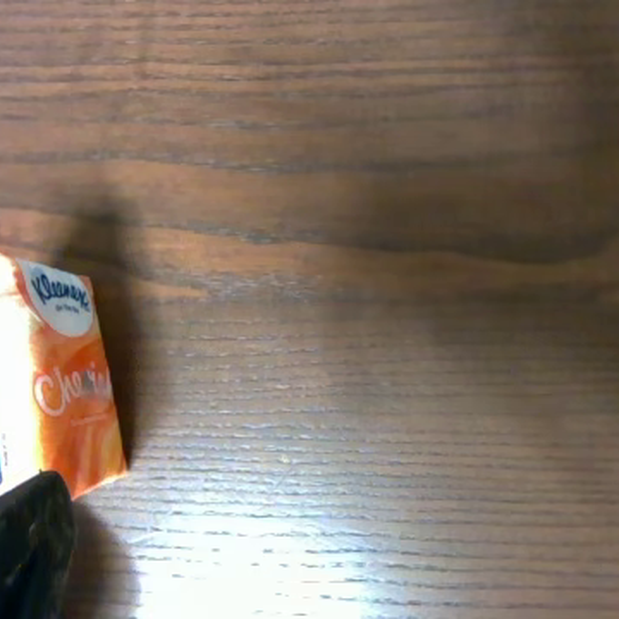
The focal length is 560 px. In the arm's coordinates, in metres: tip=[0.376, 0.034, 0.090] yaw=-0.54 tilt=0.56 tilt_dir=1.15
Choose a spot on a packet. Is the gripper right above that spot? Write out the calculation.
Packet: at (23, 351)
Going straight down, the gripper lands at: (361, 445)
Error right in the image ≈ -0.092 m
Error up in the image ≈ 0.029 m
Image right, in the arm's axes = (cos(yaw), sin(yaw)) = (cos(-0.54), sin(-0.54)) = (0.858, -0.514)
Image up, in the arm's axes = (-sin(yaw), cos(yaw)) = (0.514, 0.858)
Move = error right * image right + error up * image up = -0.092 * (0.858, -0.514) + 0.029 * (0.514, 0.858) = (-0.064, 0.072) m
Goal = tip + move = (0.376, 0.034) + (-0.064, 0.072) = (0.312, 0.106) m
Length of the move = sqrt((-0.064)^2 + 0.072^2) = 0.096 m
Lined up (within 0.02 m)? 0.096 >= 0.02, so no
